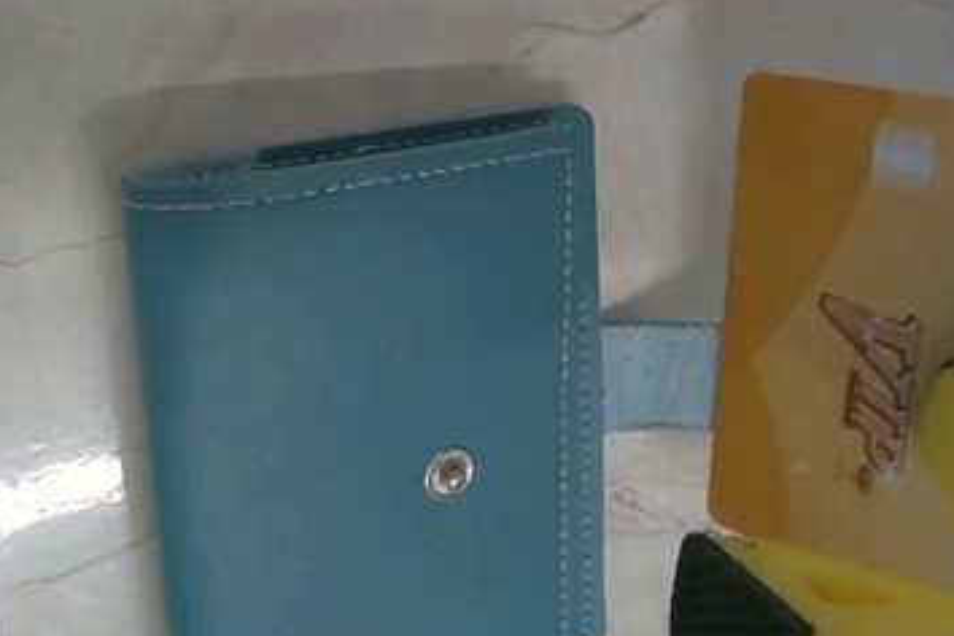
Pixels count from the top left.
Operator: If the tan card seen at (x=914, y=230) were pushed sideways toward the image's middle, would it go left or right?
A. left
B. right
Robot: A
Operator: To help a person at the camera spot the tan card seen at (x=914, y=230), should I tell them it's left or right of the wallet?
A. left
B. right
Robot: B
